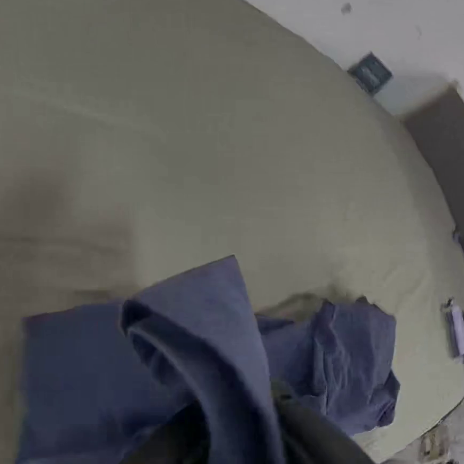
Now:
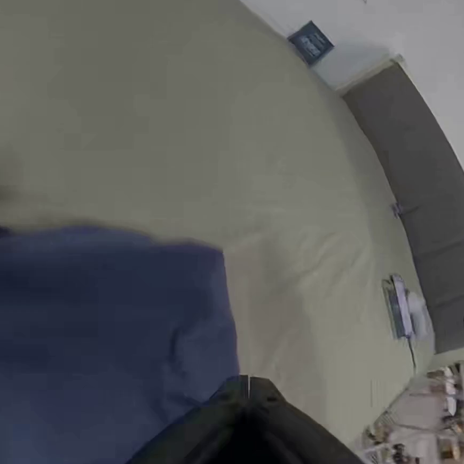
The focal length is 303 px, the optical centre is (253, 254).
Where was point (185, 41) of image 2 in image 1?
[266, 101]
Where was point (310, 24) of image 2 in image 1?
[370, 55]
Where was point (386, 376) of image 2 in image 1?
[438, 392]
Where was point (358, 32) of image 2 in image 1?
[414, 59]
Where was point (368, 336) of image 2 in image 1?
[422, 355]
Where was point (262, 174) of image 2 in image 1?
[336, 220]
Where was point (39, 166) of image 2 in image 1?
[180, 232]
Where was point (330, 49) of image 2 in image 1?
[389, 78]
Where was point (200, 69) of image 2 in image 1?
[281, 128]
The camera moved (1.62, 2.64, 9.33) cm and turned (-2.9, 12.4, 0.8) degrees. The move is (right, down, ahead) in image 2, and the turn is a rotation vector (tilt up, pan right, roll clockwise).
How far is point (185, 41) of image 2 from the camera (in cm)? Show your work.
Match in image 1: (266, 101)
Lens distortion: too large to triangulate
Depth ~ 37.1 cm
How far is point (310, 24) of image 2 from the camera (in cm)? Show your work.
Match in image 1: (370, 55)
Lens distortion: too large to triangulate
Depth ~ 91.1 cm
